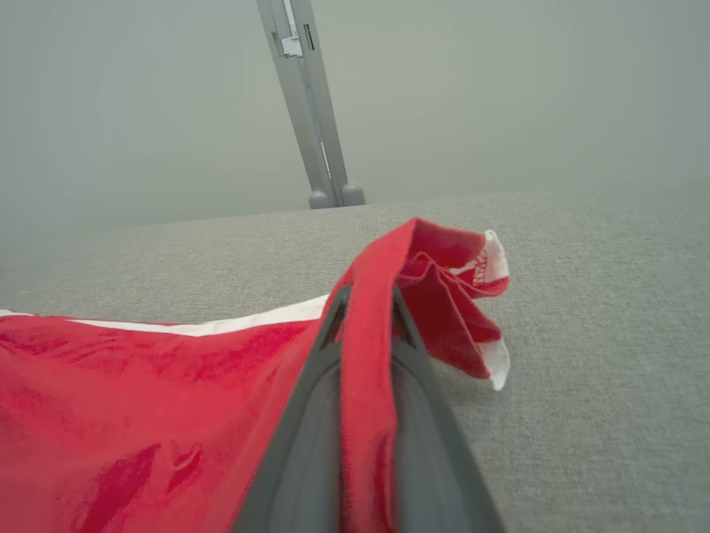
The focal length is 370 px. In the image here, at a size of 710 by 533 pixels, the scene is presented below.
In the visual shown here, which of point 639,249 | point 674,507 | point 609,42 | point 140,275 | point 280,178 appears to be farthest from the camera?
point 280,178

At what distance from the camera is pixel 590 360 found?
18.2cm

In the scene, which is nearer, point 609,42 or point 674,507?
point 674,507

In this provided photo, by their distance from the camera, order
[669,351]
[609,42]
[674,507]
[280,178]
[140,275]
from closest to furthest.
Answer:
[674,507] → [669,351] → [140,275] → [609,42] → [280,178]

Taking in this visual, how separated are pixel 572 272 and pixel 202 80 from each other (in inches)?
24.36

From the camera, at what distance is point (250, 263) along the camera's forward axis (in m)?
0.301

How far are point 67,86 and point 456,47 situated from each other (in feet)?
2.194

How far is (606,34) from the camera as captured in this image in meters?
0.483

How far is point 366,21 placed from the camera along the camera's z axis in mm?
518

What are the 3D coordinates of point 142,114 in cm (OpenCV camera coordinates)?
(-38.2, -27.3, 64.4)

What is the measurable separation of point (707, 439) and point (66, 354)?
311 millimetres

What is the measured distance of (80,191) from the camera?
0.770m

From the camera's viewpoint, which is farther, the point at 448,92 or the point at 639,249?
the point at 448,92

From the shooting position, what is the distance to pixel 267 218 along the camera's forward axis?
0.383 m

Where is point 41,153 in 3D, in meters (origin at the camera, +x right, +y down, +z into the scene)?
(-0.644, -0.232, 0.724)

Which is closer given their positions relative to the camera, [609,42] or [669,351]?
[669,351]

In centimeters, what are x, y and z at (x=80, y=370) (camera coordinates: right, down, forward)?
(-14.7, 5.6, 19.2)

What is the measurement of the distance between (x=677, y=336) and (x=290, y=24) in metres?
0.589

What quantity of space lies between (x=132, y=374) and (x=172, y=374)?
23mm

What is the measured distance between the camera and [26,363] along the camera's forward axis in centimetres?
19.3

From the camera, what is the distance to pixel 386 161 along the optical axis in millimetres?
647

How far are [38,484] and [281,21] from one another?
0.597 m

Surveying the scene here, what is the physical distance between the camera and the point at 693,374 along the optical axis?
0.550 ft
